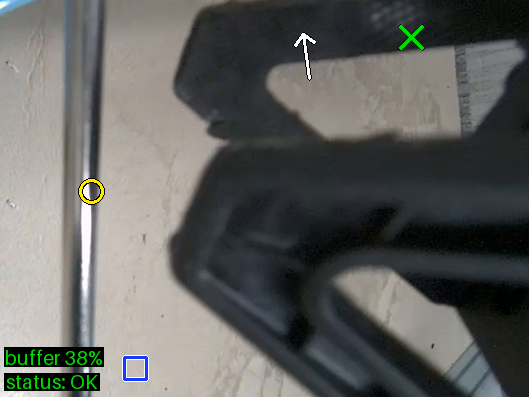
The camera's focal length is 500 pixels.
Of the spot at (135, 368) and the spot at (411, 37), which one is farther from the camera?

The spot at (135, 368)

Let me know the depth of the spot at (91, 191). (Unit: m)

0.060 m

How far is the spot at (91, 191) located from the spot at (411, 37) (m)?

0.059 m

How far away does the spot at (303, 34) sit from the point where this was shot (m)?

0.091 m

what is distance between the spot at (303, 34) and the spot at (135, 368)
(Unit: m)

0.191 m

